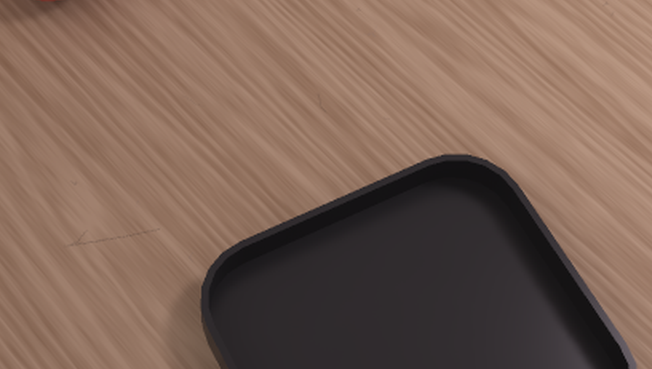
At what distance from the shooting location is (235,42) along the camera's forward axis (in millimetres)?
874

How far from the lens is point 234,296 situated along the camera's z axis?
785 mm

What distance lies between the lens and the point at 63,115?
2.760 feet

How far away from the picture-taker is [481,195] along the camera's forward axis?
824 mm

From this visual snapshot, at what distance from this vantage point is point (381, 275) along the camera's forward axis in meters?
0.80

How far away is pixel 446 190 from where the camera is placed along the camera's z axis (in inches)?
32.47

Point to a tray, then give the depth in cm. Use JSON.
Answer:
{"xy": [416, 349], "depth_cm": 77.4}

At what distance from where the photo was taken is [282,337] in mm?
774

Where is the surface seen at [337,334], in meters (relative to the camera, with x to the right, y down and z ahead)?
(0.007, 0.083, 0.776)

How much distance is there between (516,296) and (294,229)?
0.426 ft

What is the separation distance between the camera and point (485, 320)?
0.79 m

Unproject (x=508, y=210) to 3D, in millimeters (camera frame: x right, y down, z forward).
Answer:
(106, 15, 820)
